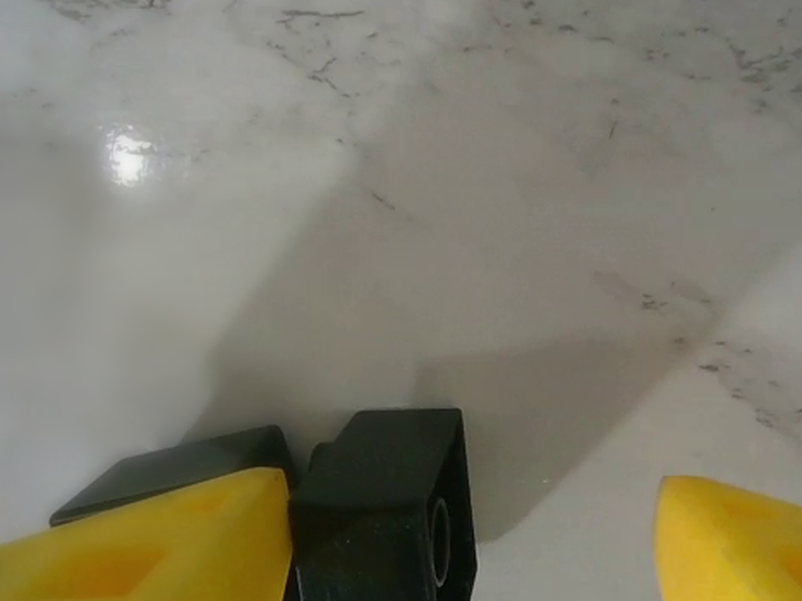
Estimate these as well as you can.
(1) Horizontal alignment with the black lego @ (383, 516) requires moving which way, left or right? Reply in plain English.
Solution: To grasp the black lego @ (383, 516), the jaws have to slide left.
